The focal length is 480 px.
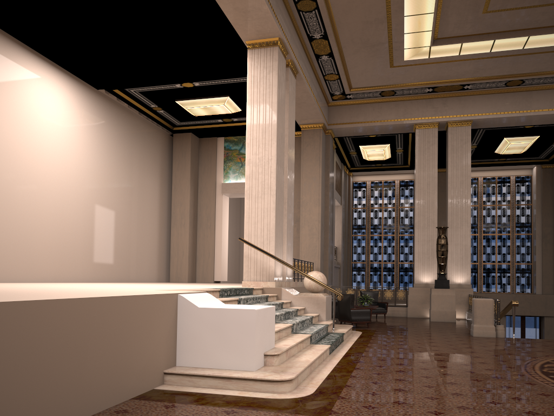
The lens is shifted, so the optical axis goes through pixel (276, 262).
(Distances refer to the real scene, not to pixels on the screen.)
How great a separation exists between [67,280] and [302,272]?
652 centimetres

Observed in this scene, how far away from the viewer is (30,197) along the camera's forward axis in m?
11.0

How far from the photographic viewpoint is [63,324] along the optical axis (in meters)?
3.57

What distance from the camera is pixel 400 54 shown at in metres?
13.0

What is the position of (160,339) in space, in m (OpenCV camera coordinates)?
(-1.23, 0.81, 5.01)

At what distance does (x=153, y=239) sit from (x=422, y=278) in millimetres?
9106

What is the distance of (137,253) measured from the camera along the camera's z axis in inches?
606

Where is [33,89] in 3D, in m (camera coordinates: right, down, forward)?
(-5.64, -4.00, 11.02)

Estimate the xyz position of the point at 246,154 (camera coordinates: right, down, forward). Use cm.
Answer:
(-67, -237, 1042)

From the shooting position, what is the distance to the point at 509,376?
19.2 feet

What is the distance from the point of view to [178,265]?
55.9 feet

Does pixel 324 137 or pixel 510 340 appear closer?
pixel 510 340

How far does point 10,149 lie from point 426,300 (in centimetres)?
1219

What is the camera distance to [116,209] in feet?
46.7

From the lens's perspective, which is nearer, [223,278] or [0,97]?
[0,97]

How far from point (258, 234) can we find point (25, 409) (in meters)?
7.35

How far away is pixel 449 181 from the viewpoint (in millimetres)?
15434

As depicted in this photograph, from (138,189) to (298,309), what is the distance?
8.49m

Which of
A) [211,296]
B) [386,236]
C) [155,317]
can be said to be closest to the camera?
[155,317]

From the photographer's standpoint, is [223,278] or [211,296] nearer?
[211,296]

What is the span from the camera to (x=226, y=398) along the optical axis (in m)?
4.55

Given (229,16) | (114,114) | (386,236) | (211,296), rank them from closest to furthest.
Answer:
(211,296)
(229,16)
(114,114)
(386,236)

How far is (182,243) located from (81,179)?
4942 millimetres
